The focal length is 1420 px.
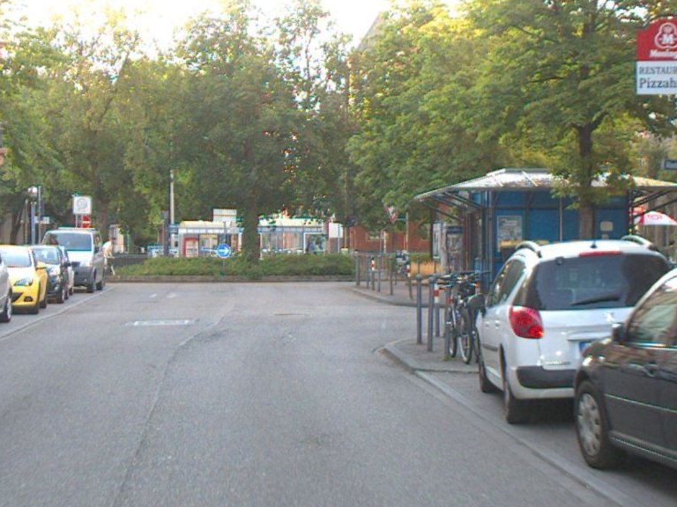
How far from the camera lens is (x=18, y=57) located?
53.2m

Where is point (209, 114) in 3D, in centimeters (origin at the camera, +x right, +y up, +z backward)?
(-595, 606, -6499)

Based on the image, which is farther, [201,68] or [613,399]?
[201,68]

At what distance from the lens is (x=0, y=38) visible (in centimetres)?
5426

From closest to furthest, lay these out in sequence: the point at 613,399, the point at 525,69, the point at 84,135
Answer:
the point at 613,399
the point at 525,69
the point at 84,135

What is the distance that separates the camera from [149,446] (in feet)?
35.1

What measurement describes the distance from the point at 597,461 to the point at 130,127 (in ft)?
173

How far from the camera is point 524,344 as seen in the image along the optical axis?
1211 centimetres

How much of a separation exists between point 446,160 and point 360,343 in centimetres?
2501

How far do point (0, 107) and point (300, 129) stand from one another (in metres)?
12.9

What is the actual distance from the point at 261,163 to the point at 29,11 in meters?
13.5

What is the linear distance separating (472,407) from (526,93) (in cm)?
1992

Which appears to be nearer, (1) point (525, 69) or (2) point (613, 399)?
(2) point (613, 399)

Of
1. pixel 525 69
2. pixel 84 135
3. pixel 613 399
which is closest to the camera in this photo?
pixel 613 399

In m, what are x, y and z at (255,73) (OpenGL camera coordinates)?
(-3.53, 7.30, -60.26)

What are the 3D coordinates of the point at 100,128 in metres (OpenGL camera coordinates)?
(-10.16, 5.05, -60.16)

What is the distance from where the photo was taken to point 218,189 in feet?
219

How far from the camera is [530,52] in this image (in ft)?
114

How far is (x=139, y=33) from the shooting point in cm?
6013

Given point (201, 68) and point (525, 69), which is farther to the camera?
point (201, 68)

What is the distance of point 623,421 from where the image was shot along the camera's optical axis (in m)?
9.59

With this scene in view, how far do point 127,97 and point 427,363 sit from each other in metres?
46.1

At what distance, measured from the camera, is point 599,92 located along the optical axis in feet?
104
